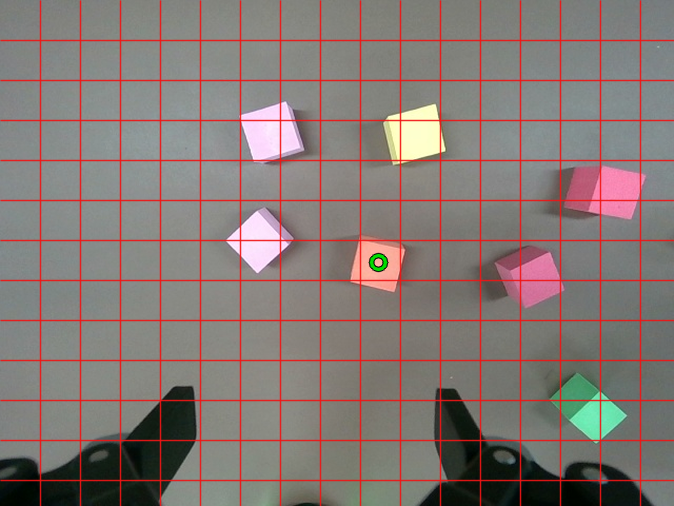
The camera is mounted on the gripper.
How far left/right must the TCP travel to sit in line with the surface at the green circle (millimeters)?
right 61

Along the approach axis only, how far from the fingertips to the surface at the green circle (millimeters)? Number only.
388

